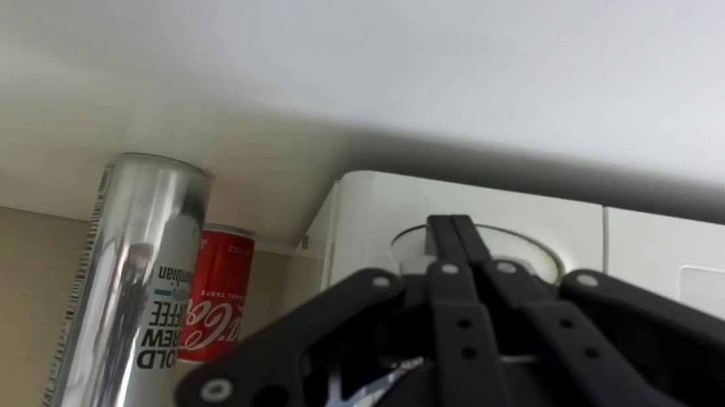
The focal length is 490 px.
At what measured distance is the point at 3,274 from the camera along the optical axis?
0.483 metres

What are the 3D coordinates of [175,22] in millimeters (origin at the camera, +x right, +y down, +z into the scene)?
(-49, -48, 127)

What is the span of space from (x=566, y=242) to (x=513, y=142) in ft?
0.154

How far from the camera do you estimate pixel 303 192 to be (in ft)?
0.953

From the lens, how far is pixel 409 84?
5.69 inches

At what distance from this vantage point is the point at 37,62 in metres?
0.160

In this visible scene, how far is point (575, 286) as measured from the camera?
0.120m

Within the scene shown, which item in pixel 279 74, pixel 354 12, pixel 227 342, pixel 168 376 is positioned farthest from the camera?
pixel 227 342

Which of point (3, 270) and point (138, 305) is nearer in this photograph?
point (138, 305)

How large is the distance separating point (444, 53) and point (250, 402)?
0.305 ft

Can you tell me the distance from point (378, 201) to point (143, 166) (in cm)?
13.6

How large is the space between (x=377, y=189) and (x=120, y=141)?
0.440ft

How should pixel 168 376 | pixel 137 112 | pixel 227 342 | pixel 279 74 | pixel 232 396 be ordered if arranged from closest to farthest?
pixel 232 396
pixel 279 74
pixel 137 112
pixel 168 376
pixel 227 342

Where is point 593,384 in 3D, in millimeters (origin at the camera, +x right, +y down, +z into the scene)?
(38, 30, 82)

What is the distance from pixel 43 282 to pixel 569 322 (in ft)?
1.744

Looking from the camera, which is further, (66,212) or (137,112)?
(66,212)

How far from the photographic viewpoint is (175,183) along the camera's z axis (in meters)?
0.255

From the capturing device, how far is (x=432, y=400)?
0.086 m

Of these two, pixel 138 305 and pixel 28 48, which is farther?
pixel 138 305

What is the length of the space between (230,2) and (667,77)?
4.34 inches

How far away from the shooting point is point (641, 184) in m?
0.206

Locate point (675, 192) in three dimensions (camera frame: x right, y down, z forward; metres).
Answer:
(0.135, -0.005, 0.213)

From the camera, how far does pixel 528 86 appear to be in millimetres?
137
